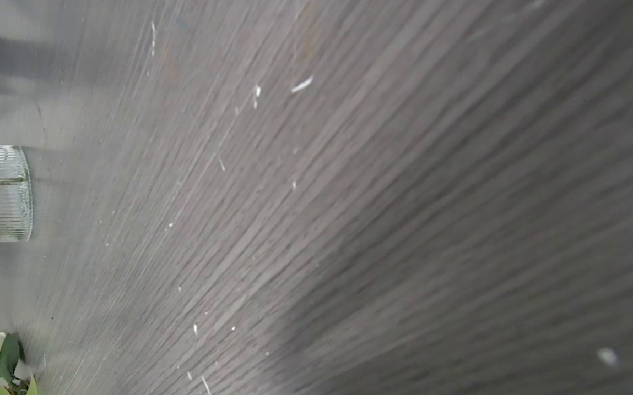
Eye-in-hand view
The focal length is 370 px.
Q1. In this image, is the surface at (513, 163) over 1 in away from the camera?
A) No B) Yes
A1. B

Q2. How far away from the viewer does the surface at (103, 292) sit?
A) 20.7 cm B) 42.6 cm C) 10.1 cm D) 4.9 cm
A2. A

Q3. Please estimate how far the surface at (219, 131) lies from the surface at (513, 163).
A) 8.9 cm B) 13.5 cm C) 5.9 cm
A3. A

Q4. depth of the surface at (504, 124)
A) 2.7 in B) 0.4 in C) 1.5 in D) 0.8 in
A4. A

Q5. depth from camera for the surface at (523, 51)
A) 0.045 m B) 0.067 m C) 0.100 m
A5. B

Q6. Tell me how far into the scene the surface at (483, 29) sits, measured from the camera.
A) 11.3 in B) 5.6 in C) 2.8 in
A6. C

